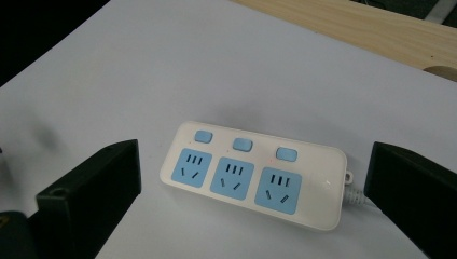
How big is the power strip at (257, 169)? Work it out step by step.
Actual size ≈ 16.3 cm
Edges: (171, 145), (342, 194)
Apparent size = √((342 - 171)² + (194 - 145)²) = 178 px
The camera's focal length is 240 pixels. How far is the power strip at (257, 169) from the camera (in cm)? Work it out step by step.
Distance from the camera = focal length × actual size / apparent size = 240 × 16.3 / 178 = 22.0 cm
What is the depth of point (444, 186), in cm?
6.3
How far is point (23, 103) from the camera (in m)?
0.387
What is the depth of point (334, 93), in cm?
25.7
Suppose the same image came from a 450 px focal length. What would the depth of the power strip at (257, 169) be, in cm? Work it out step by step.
Distance from the camera = focal length × actual size / apparent size = 450 × 16.3 / 178 = 41.2 cm
